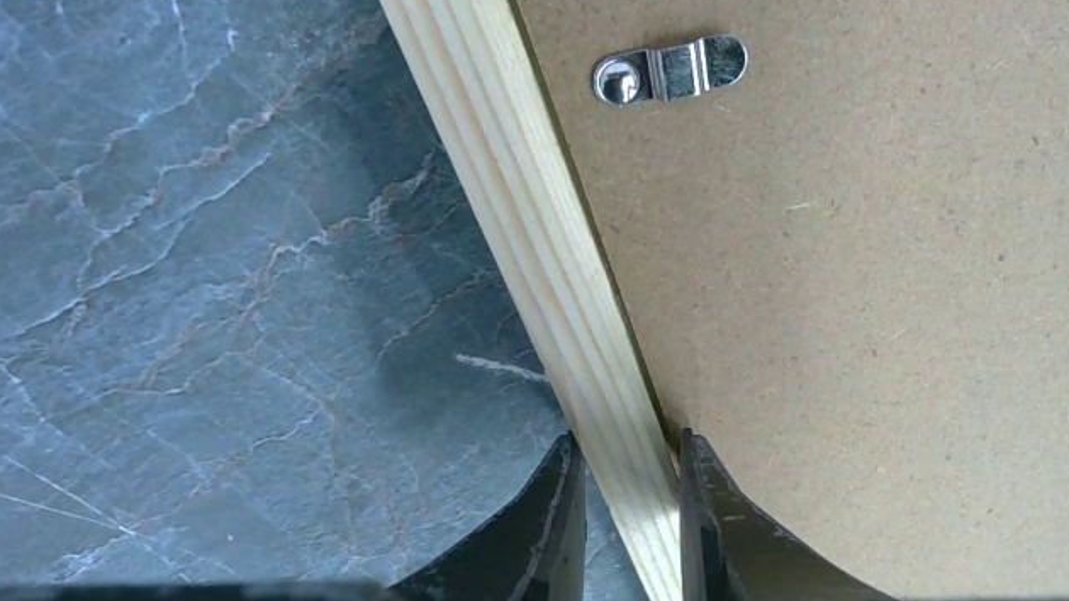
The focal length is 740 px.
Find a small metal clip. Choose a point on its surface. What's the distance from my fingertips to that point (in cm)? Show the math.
Where the fingertips would meet: at (635, 450), depth ≈ 14.9 cm
Small metal clip: at (666, 75), depth ≈ 11.9 cm
Ahead = object depth - fingertip depth = 11.9 - 14.9 = -3.0 cm
Right of the fingertips ≈ 0.5 cm
Down from the fingertips ≈ -6.5 cm
Straight-line distance = sqrt(ahead^2 + right^2 + down^2) = sqrt((-3.0)^2 + 0.5^2 + (-6.5)^2) = 7.2 cm
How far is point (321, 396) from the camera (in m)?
0.140
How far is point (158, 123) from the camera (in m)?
0.110
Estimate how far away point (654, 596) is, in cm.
17.5
